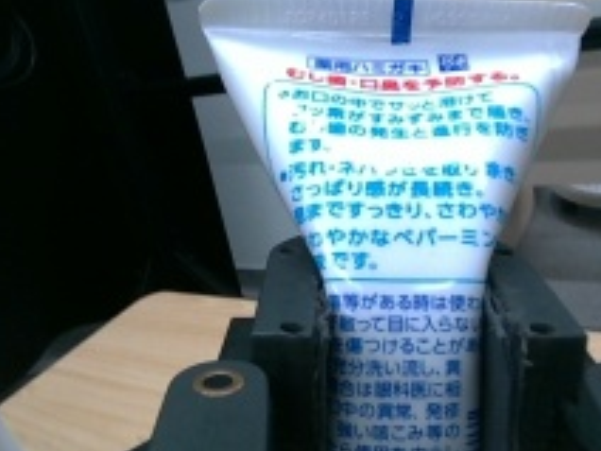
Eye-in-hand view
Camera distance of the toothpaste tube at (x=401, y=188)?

90 mm

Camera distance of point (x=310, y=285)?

87 mm

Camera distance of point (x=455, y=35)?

93 mm

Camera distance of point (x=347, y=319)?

86 mm

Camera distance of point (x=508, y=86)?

90 mm

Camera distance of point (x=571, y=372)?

71 mm

